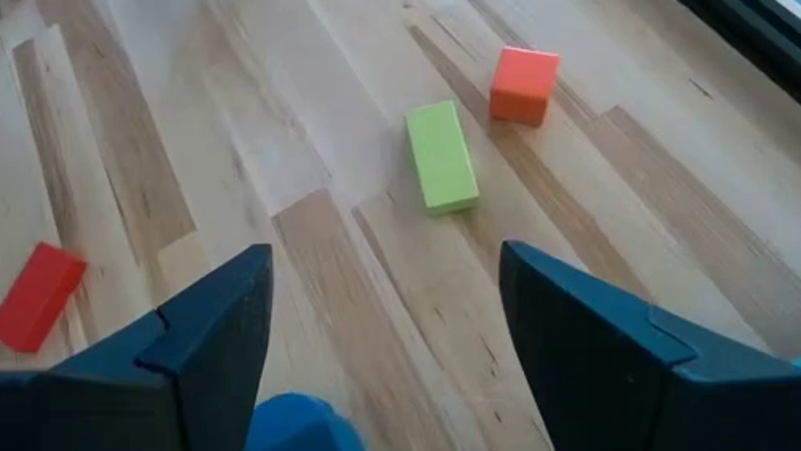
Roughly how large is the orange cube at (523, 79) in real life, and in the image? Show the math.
Physical span: about 4.1 cm
Edges: (517, 123), (529, 49)
Span in pixels = sqrt((529 - 517)^2 + (123 - 49)^2) = 75 px
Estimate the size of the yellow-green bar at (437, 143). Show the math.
Physical span: about 6.3 cm
Edges: (428, 106), (454, 211)
Span in pixels = sqrt((454 - 428)^2 + (211 - 106)^2) = 108 px
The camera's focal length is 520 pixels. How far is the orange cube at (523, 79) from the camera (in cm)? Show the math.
Distance = focal length * physical span / span in pixels = 520 * 4.1 / 75 = 28.4 cm
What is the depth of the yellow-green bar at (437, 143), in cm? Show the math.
Distance = focal length * physical span / span in pixels = 520 * 6.3 / 108 = 30.3 cm
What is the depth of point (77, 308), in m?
0.319
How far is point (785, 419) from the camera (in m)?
0.045
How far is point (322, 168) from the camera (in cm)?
31.9
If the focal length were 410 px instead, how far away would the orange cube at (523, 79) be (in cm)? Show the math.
Distance = focal length * physical span / span in pixels = 410 * 4.1 / 75 = 22.4 cm
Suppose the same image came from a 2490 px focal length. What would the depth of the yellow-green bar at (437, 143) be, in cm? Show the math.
Distance = focal length * physical span / span in pixels = 2490 * 6.3 / 108 = 145.2 cm
